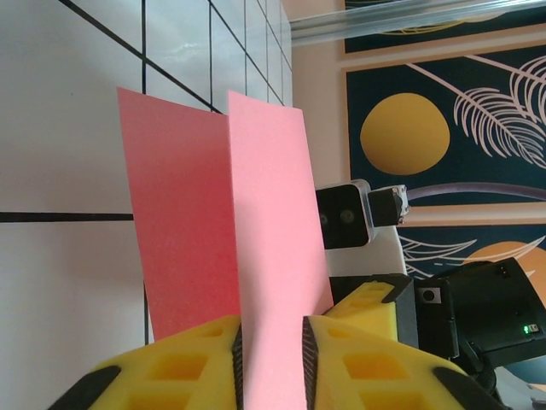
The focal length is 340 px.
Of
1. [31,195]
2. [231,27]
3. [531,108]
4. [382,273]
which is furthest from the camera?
[531,108]

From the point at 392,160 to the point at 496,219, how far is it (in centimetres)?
23.5

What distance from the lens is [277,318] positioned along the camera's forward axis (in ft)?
0.36

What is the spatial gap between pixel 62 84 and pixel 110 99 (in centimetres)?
3.1

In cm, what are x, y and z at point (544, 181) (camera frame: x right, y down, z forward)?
(53.0, -4.9, 64.8)

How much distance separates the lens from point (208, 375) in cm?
6.3

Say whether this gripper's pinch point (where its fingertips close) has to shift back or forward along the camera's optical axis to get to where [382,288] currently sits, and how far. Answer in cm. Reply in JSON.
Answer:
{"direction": "forward", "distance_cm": 7.7}

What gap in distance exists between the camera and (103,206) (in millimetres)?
175

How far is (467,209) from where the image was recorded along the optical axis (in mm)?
680

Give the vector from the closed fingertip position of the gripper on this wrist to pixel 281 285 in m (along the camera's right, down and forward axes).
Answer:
(0.002, -0.008, 0.021)

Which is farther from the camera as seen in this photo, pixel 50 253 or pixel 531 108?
pixel 531 108

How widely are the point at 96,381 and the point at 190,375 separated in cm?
2.0

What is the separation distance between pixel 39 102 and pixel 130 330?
0.13 metres

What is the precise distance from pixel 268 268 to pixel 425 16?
0.78 metres

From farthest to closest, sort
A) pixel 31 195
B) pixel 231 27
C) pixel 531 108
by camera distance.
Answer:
pixel 531 108 → pixel 231 27 → pixel 31 195

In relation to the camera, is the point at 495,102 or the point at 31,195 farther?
the point at 495,102

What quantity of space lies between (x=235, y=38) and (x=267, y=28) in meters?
0.16

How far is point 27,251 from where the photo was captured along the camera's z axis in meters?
0.13

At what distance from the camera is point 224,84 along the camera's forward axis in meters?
0.34

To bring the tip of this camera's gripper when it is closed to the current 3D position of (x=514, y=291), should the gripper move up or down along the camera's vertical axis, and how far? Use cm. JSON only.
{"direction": "down", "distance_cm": 2.2}

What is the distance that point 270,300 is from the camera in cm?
10.8

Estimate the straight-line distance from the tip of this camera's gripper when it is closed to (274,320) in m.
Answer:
0.01

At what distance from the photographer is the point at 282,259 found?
0.388 feet

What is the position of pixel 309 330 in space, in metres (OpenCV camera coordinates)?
(0.009, 0.029, 0.080)

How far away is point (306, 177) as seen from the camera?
0.14m

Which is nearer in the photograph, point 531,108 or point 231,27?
point 231,27

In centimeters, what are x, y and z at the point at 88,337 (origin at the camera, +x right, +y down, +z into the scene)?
(-8.9, 6.3, 16.2)
